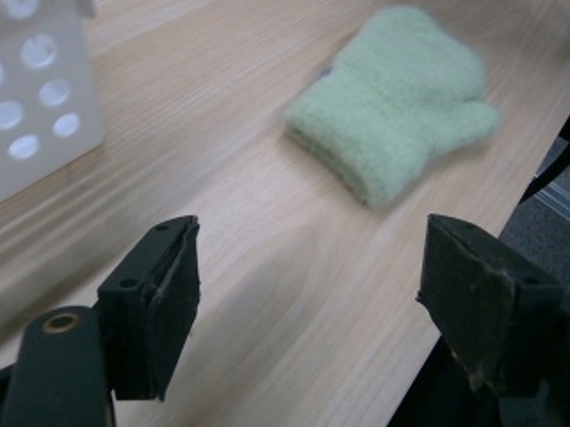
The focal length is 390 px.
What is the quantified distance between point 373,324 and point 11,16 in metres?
0.140

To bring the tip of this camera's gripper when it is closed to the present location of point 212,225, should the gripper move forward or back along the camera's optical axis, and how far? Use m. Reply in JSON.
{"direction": "forward", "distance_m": 0.033}

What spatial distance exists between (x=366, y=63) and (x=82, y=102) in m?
0.119

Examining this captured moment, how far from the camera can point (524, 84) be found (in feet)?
0.775

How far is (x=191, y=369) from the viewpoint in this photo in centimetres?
12.1

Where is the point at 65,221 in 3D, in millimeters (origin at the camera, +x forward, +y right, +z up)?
(135, -78, -3)

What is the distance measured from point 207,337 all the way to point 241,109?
0.337 ft

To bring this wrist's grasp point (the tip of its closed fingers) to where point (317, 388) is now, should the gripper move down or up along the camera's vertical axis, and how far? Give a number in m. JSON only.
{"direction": "down", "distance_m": 0.050}

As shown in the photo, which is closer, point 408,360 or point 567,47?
point 408,360

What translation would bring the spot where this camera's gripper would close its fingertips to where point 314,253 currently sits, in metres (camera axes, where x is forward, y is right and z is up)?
(0.037, 0.003, -0.008)

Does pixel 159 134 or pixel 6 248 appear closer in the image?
pixel 6 248

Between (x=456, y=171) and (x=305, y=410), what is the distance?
0.131 metres

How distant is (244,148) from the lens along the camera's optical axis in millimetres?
168

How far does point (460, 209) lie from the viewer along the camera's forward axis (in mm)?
178

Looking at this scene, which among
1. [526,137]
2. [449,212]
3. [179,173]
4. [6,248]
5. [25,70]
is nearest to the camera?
[25,70]

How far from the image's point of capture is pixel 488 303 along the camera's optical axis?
0.237 feet

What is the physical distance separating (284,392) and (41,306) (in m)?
0.081

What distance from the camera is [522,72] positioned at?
24.2cm

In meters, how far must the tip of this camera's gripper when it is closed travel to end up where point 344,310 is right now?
0.042

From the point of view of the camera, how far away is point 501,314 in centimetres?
6.8

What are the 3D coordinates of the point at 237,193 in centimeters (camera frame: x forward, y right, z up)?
(15.6, -1.9, 0.8)

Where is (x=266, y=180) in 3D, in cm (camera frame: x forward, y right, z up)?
(16.2, -0.8, 1.4)

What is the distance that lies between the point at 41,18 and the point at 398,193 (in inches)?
5.21

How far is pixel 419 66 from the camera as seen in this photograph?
0.598ft

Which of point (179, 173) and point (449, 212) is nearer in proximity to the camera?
point (179, 173)

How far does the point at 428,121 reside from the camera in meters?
0.173

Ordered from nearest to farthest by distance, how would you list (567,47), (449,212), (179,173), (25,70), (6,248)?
1. (25,70)
2. (6,248)
3. (179,173)
4. (449,212)
5. (567,47)
